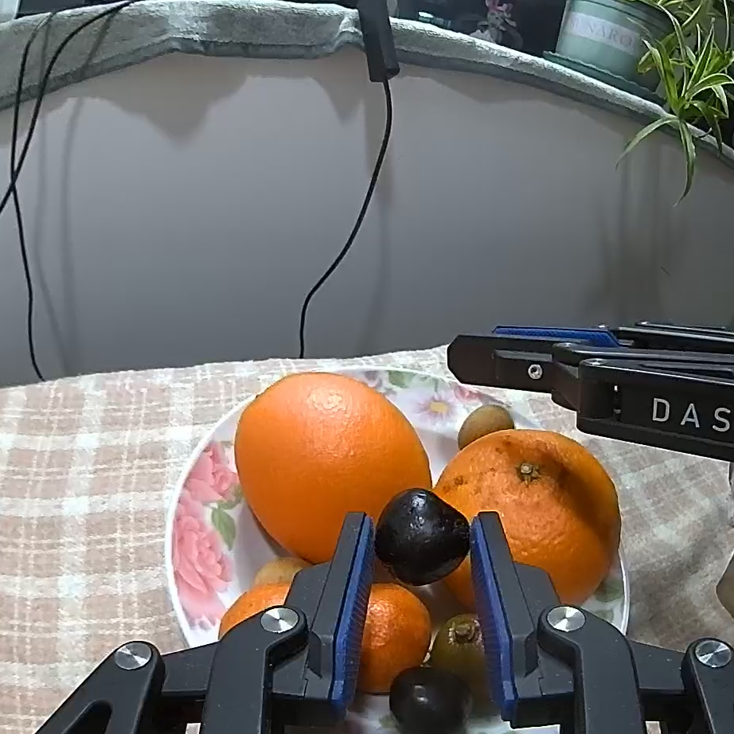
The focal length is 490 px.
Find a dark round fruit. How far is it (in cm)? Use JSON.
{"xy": [423, 536], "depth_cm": 12.0}
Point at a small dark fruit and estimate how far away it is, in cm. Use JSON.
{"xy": [429, 704], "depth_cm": 12.1}
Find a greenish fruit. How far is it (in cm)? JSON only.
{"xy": [459, 649], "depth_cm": 14.1}
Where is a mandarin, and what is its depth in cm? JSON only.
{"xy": [388, 631], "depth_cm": 13.8}
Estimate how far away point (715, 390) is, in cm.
9.8
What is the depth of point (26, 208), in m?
0.264
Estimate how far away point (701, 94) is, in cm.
28.4
